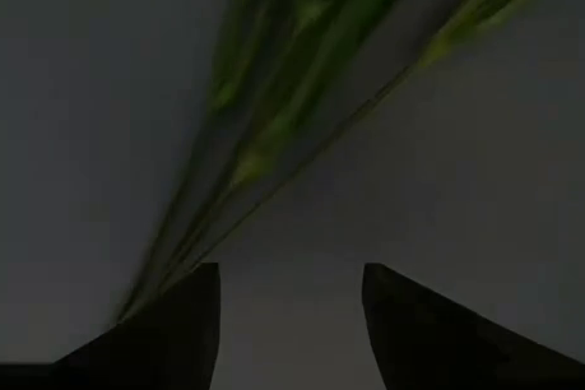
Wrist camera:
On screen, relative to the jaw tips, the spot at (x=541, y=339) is lower.
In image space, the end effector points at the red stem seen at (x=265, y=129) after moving up.
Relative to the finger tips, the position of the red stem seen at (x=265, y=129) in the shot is higher.
